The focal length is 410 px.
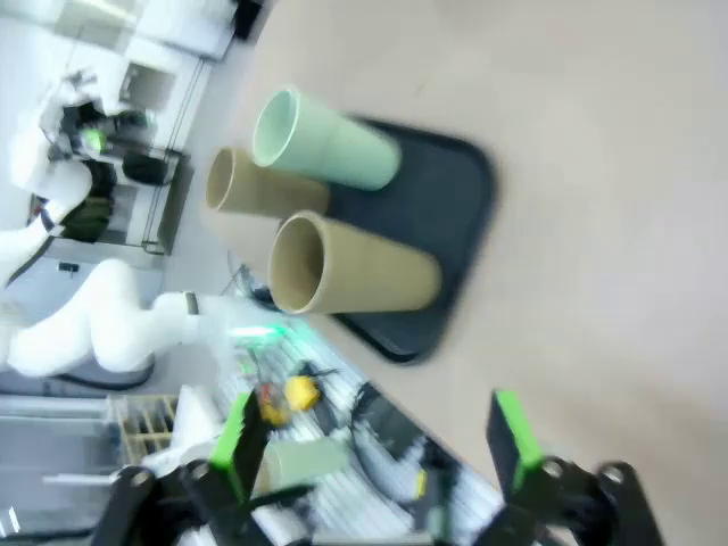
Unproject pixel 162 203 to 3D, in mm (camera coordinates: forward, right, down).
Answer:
(3779, -2079, -825)

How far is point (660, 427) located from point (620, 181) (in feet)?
0.688

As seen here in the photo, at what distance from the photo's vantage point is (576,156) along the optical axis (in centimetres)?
32.9

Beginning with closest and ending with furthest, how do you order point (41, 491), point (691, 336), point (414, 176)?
point (691, 336), point (414, 176), point (41, 491)

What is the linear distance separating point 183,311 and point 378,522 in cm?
56.7

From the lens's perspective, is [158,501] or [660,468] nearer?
[158,501]

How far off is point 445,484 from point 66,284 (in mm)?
3925

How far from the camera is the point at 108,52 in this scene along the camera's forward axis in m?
2.886

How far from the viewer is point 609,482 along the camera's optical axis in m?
0.082

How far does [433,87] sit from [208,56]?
3.905 meters

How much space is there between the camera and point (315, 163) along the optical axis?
16.23 inches

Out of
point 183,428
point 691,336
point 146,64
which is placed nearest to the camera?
point 691,336

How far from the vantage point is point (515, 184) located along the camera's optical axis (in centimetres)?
37.4

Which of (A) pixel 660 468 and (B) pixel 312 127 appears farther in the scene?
(B) pixel 312 127

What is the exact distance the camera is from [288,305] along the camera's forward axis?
1.166 feet

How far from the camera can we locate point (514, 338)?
14.33 inches

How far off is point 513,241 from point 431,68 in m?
0.251

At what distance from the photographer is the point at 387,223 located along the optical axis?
19.31 inches

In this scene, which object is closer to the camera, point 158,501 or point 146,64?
point 158,501

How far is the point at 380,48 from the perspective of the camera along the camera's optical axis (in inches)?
20.79

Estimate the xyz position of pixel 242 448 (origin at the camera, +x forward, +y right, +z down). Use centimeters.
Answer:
(11.3, -3.7, 5.0)

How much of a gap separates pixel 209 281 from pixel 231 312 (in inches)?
89.22

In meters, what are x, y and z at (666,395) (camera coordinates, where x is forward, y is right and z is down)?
(0.255, 0.241, 0.089)
